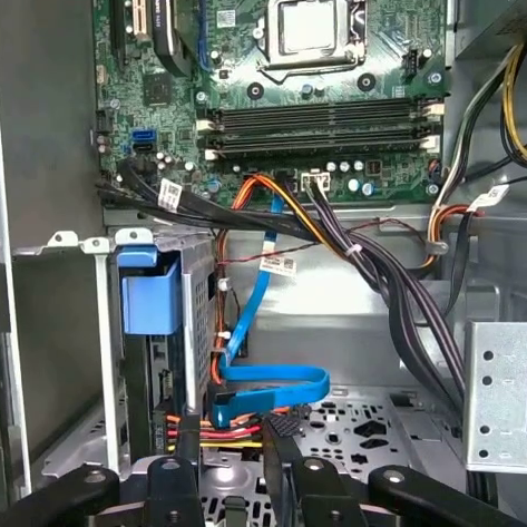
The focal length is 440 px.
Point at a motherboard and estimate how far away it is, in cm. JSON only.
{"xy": [301, 87], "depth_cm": 30.6}
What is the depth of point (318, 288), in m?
0.34
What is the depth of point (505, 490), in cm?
20.7
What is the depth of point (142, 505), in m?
0.10
